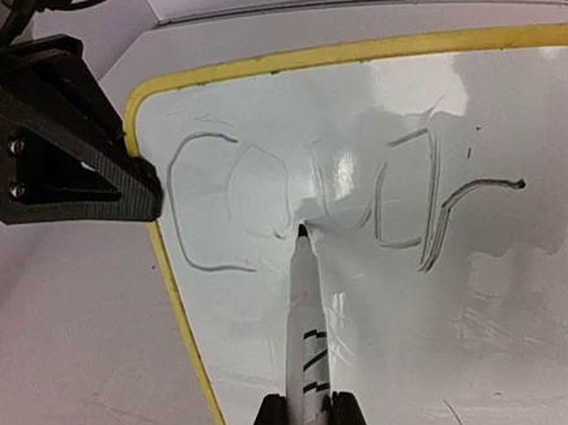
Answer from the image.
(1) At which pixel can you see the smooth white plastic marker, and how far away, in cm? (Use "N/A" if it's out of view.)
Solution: column 308, row 360, 10.2 cm
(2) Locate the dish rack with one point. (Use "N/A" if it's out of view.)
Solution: N/A
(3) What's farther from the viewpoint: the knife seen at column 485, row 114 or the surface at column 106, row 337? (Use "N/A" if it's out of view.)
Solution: N/A
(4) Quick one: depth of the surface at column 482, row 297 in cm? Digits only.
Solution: 12.6
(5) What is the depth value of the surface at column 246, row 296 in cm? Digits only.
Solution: 16.4
